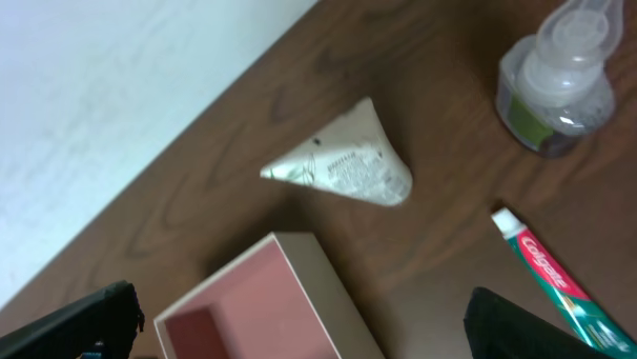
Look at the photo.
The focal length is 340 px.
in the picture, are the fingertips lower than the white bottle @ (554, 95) Yes.
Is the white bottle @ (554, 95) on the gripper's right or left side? It's right for the white bottle @ (554, 95).
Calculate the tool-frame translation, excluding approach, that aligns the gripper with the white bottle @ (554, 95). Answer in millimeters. To line the gripper up with the white bottle @ (554, 95) in its own frame, it should move 164 millimeters to the right and 35 millimeters up.
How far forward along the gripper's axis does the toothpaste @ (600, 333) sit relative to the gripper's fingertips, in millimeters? Looks like 130 millimeters.
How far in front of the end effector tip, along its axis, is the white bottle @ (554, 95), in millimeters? Roughly 151 millimeters ahead of the tips.
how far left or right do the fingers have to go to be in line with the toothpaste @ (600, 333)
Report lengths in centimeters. For the toothpaste @ (600, 333): 24.4 centimeters to the right.
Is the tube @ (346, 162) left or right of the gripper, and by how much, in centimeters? Close to 3.1 centimeters to the right.
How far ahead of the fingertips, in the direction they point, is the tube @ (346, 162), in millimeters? 141 millimeters.
